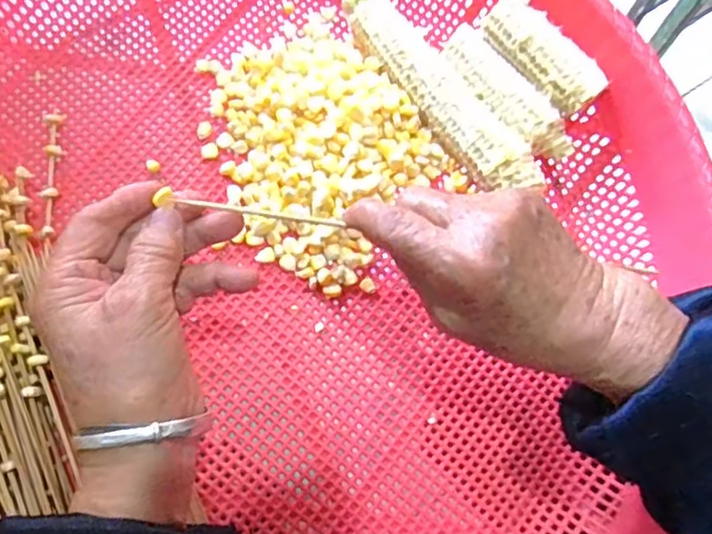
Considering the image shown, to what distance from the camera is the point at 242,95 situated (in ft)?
1.272

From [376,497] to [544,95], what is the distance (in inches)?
10.10

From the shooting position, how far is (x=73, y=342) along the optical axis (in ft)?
0.772

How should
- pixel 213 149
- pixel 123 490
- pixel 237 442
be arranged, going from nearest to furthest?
pixel 123 490 < pixel 237 442 < pixel 213 149

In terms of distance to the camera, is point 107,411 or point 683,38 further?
point 683,38

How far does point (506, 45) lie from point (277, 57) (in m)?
0.145

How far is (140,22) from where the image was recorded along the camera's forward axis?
404mm

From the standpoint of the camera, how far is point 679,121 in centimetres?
35.5

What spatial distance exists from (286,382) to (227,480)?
61mm

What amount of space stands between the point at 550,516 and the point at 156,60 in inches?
14.55

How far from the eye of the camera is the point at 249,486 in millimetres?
342

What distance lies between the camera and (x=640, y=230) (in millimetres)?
384

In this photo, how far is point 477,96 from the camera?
1.255ft

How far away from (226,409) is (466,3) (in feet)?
1.002

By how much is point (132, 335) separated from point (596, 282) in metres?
0.197

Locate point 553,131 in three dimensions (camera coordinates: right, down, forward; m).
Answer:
(0.120, -0.082, 0.376)

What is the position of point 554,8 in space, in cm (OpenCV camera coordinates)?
(12.2, -15.9, 37.8)

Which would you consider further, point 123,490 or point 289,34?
point 289,34

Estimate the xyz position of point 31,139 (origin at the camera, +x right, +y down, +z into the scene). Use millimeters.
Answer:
(-205, -81, 379)

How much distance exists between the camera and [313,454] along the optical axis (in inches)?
13.72

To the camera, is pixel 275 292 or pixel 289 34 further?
pixel 289 34

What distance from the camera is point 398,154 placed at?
37.9 centimetres

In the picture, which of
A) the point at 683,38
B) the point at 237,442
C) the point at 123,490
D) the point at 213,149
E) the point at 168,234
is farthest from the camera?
the point at 683,38
